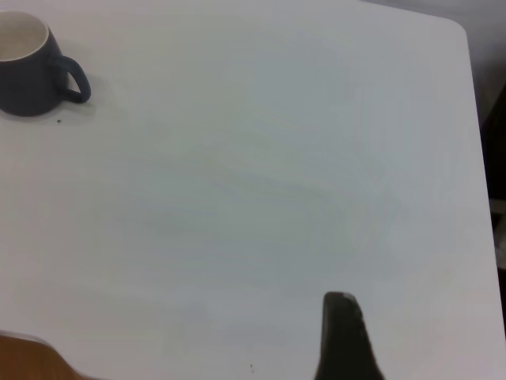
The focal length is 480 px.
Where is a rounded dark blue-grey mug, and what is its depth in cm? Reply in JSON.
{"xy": [31, 68], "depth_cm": 50.7}
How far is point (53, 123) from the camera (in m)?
0.57
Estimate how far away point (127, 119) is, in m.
0.58
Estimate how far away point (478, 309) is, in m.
0.50
